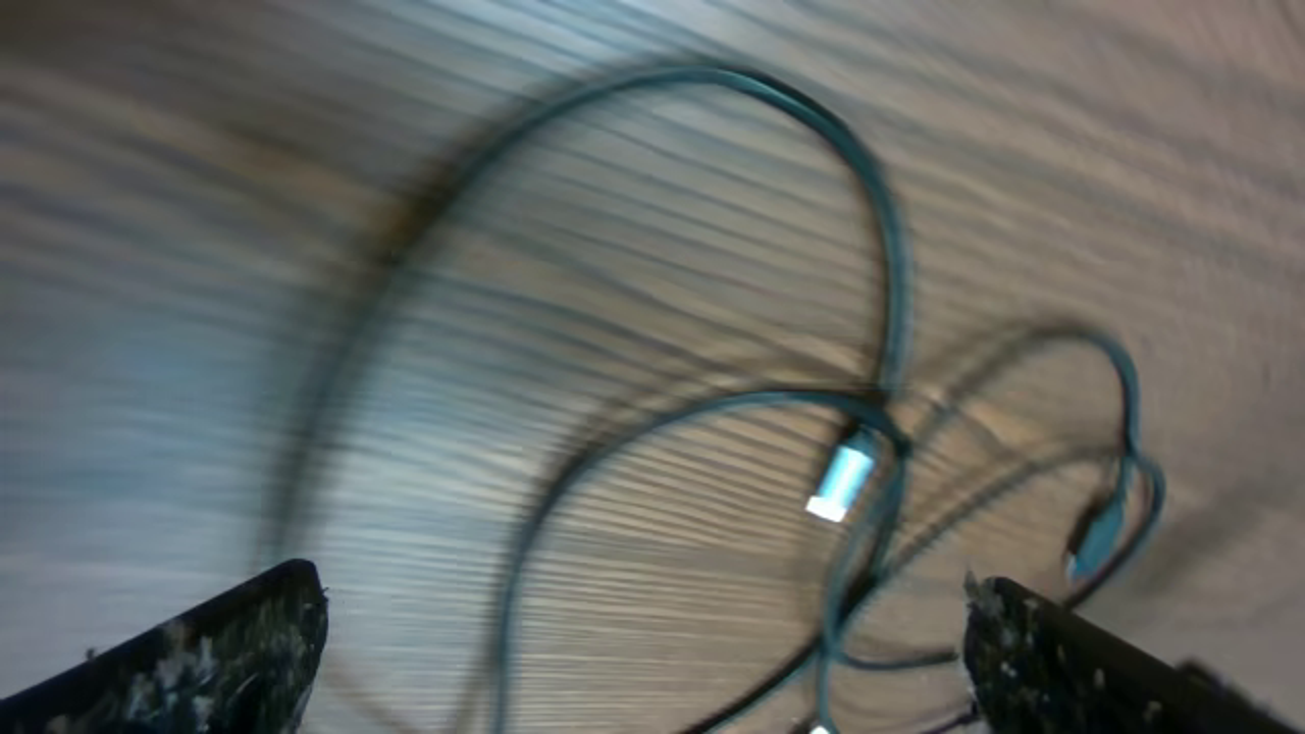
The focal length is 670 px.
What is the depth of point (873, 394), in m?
0.19
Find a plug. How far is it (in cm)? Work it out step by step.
Location: (849, 467)
Opposite edges: (823, 519), (867, 431)
Size in pixels = √((867 − 823)² + (519 − 431)²) = 98 px
Physical size ≈ 3.1 cm
Distance = focal length × physical size / size in pixels = 670 × 3.1 / 98 = 21.2 cm
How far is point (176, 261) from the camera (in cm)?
11.2
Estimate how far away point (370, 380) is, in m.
0.14
